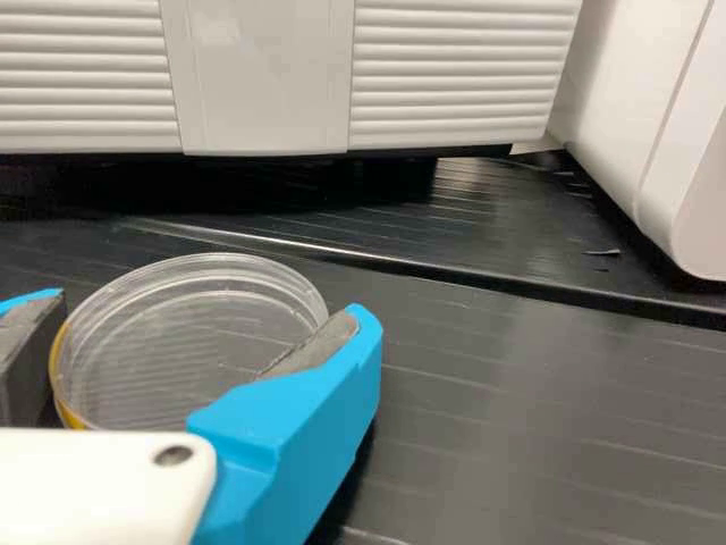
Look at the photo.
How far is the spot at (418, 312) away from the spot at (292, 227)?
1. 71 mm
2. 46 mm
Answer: 1
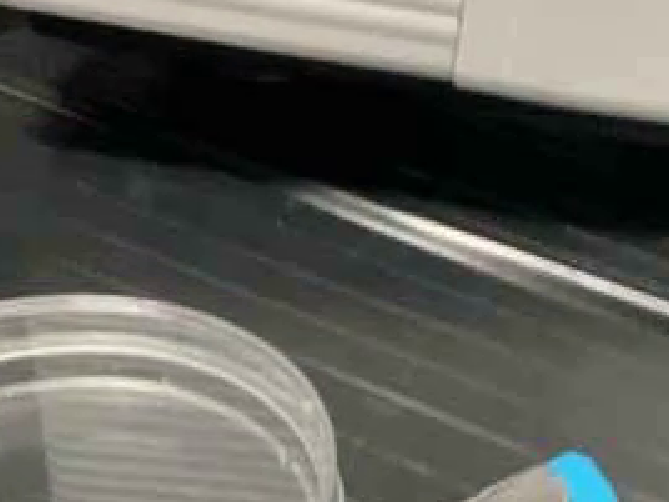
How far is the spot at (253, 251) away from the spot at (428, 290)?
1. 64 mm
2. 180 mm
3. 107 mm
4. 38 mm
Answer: 4
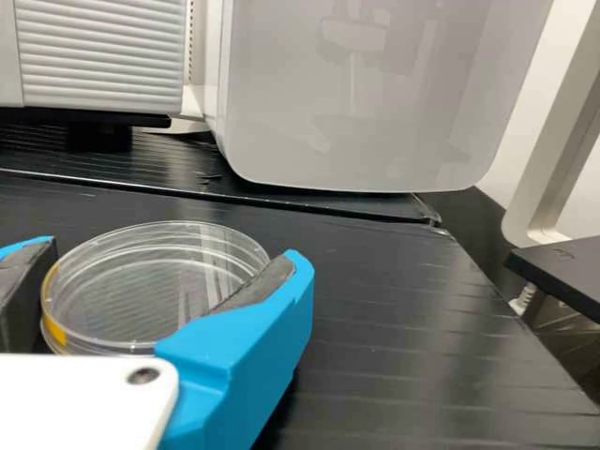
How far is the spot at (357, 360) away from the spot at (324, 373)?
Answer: 13 mm
